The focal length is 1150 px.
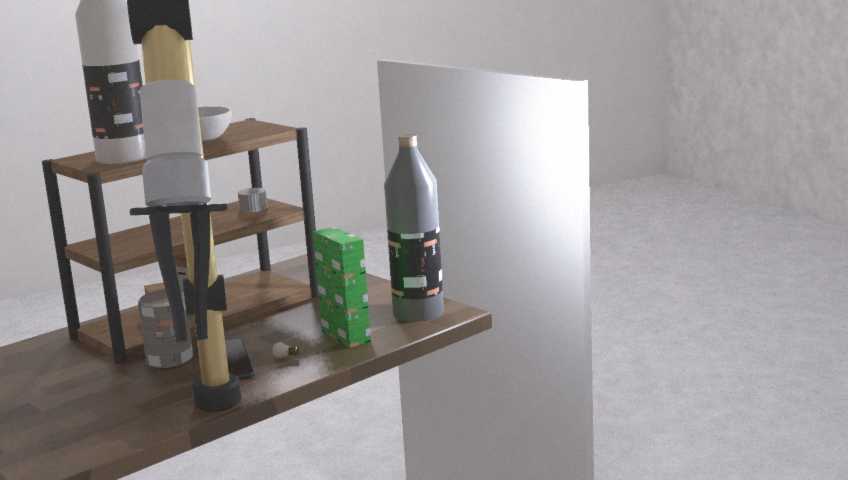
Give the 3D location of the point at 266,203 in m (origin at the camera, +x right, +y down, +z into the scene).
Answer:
(-0.284, -0.066, 2.073)

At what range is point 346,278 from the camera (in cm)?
181.7

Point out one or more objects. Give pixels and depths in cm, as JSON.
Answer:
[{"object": "bulb", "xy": [284, 350], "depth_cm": 181.4}, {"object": "box", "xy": [342, 286], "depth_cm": 182.6}]

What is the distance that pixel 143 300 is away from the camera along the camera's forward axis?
1.795 meters

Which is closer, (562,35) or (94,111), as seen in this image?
(94,111)

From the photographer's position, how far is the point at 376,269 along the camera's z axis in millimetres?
4712

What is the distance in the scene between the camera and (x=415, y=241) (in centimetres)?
190.3

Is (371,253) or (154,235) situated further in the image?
(371,253)

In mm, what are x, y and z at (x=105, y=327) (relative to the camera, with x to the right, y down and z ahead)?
(-541, 149, 1954)

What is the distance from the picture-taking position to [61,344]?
1939mm

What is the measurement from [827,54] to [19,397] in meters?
3.974

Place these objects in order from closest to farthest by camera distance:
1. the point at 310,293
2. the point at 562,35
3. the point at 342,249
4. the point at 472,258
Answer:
the point at 342,249, the point at 310,293, the point at 472,258, the point at 562,35

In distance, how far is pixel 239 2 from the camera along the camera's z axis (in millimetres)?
4755

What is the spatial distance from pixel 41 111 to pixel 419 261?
304.3 cm

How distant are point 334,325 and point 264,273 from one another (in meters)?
0.350

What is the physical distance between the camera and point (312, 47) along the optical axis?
16.213ft

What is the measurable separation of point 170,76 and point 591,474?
1416 millimetres

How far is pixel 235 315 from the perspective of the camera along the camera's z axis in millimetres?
1986
